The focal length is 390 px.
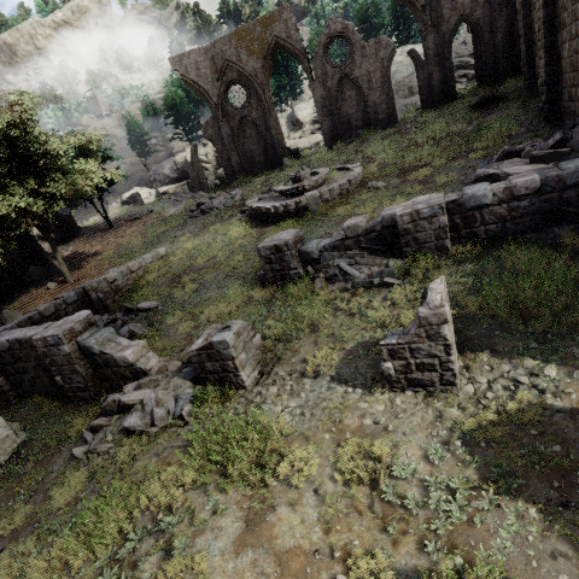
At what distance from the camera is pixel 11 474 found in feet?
32.4

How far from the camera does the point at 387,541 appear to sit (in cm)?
547

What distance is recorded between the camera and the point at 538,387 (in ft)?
22.3

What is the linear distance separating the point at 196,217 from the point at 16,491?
20184 mm

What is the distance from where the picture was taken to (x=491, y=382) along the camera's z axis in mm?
7239

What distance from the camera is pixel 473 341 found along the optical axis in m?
8.23

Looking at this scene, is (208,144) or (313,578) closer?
(313,578)

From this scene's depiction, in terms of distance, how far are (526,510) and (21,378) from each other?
48.8 ft

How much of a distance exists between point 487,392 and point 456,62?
40.7 meters

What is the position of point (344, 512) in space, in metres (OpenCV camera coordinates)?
(0.86, 3.48, 5.77)

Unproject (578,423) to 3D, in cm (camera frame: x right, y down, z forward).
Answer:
(461, 216, 612)

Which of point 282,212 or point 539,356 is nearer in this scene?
point 539,356

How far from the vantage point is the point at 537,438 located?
614 centimetres

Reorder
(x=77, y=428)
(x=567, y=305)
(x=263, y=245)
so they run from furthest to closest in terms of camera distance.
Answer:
1. (x=263, y=245)
2. (x=77, y=428)
3. (x=567, y=305)

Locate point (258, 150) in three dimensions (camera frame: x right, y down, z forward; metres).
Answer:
(-2.55, -11.24, 32.55)

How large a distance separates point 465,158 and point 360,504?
15.9m

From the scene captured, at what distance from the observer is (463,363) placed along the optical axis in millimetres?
7831

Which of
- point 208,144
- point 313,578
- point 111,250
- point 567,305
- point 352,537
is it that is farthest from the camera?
point 208,144

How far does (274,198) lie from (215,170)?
100ft

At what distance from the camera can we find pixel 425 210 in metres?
11.0

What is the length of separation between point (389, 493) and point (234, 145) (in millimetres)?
31059

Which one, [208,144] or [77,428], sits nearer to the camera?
[77,428]

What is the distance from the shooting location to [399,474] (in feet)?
20.5
